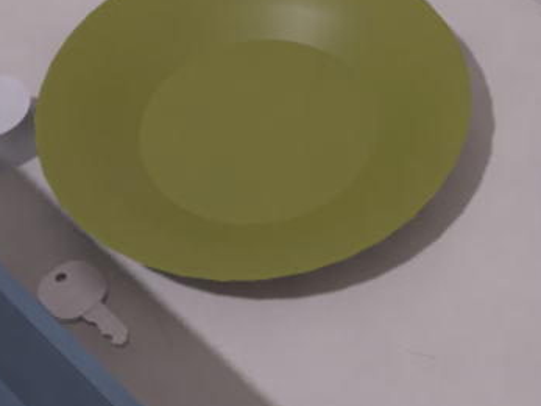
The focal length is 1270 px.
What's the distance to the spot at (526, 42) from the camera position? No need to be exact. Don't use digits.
Five hundred fourteen millimetres

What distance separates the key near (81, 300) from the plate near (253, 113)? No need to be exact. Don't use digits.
One hundred two millimetres

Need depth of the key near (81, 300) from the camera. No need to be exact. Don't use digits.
Four hundred fifty-seven millimetres

